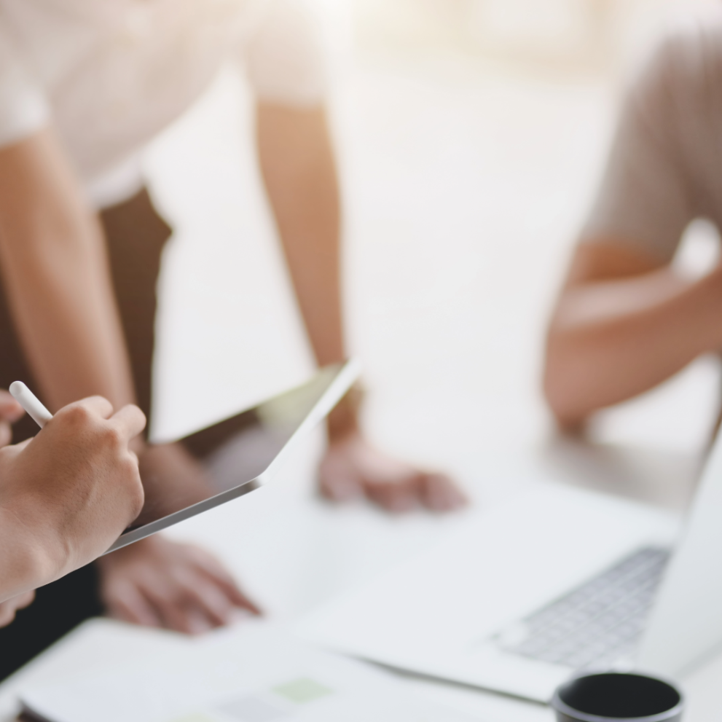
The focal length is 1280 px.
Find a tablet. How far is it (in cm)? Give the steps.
Location: (239, 452)
Edge pixels: (106, 552), (359, 366)
Size in pixels = sqrt((359 - 106)**2 + (552 - 366)**2) = 314 px
Actual size ~ 21.3 cm
Depth = focal length * actual size / size in pixels = 1280 * 21.3 / 314 = 86.8 cm
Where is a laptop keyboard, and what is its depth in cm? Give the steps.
Location: (593, 615)
Edge pixels: (522, 655), (669, 556)
Size in pixels = sqrt((669 - 522)**2 + (655 - 556)**2) = 177 px
Actual size ~ 14.8 cm
Depth = focal length * actual size / size in pixels = 1280 * 14.8 / 177 = 107.0 cm
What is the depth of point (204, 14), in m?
1.248
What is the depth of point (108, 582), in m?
1.175
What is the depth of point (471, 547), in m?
1.236
